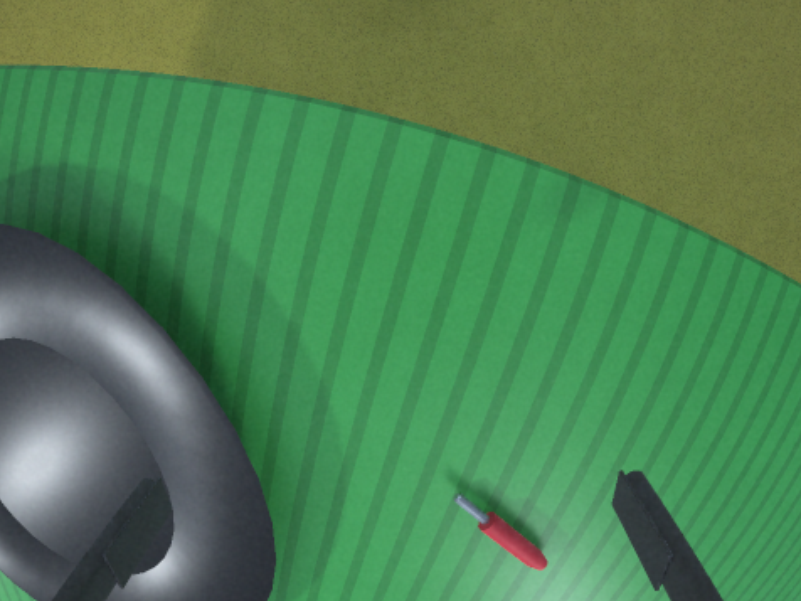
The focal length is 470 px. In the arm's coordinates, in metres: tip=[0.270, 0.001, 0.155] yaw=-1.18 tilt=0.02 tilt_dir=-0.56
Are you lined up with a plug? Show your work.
Plug: pixel (503, 534)
Spot straight below the gripper: (391, 386)
Offset right in the image ≈ 0.039 m
Offset up in the image ≈ -0.062 m
Image right, in the arm's axes = (cos(yaw), sin(yaw)) = (cos(-1.18), sin(-1.18)) = (0.381, -0.925)
Image up, in the arm's axes = (-sin(yaw), cos(yaw)) = (0.925, 0.381)
Move = offset right × image right + offset up × image up = 0.039 × (0.381, -0.925) + (-0.062) × (0.925, 0.381) = (-0.042, -0.060) m
New position = tip + move = (0.270, 0.001) + (-0.042, -0.060) = (0.228, -0.059) m
Length of the move = √((-0.042)² + (-0.060)²) = 0.073 m
Lined up (within 0.02 m)? 0.073 ≥ 0.02, so no
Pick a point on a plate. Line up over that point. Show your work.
Plate: pixel (74, 433)
Spot straight below the gripper: (391, 386)
Offset right in the image ≈ -0.135 m
Offset up in the image ≈ -0.019 m
Image right, in the arm's axes = (cos(yaw), sin(yaw)) = (cos(-1.18), sin(-1.18)) = (0.381, -0.925)
Image up, in the arm's axes = (-sin(yaw), cos(yaw)) = (0.925, 0.381)
Move = offset right × image right + offset up × image up = -0.135 × (0.381, -0.925) + (-0.019) × (0.925, 0.381) = (-0.069, 0.118) m
New position = tip + move = (0.270, 0.001) + (-0.069, 0.118) = (0.201, 0.119) m
Length of the move = √((-0.069)² + 0.118²) = 0.137 m
Lined up before moving (within 0.02 m)? 0.137 ≥ 0.02, so no
